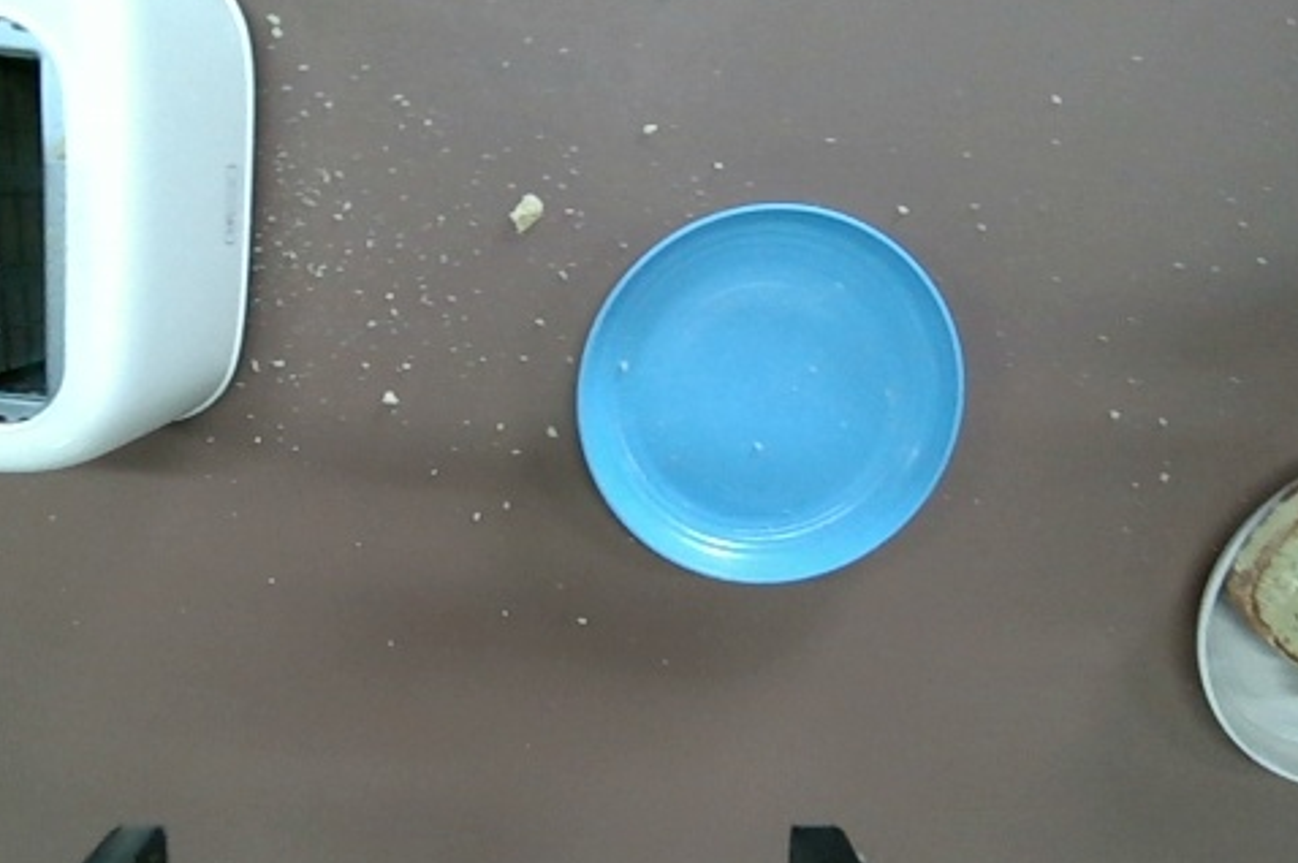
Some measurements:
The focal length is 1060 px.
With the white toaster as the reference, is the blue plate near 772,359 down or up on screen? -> down
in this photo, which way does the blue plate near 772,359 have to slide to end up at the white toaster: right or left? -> left
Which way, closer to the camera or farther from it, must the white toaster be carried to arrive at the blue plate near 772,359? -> farther
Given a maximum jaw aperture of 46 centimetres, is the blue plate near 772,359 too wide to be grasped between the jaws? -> no
